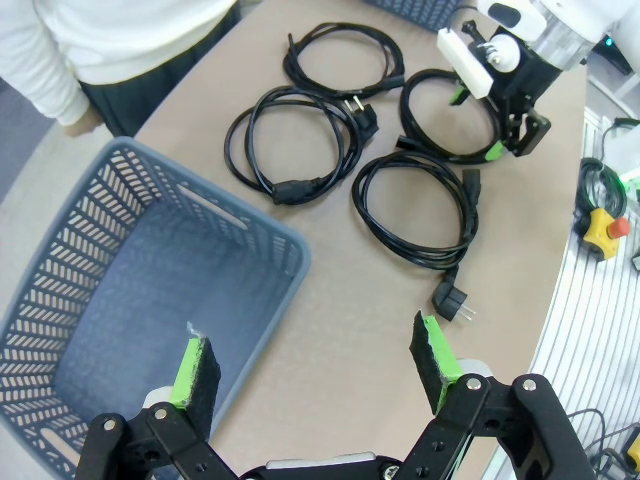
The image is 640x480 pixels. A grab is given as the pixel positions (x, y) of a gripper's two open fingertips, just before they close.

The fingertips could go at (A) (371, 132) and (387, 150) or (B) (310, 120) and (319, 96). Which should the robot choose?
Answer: B

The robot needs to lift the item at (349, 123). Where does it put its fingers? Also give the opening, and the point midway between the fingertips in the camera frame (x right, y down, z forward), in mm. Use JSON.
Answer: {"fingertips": [[328, 165], [346, 183]], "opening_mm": 32, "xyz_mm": [19, -86, 433]}

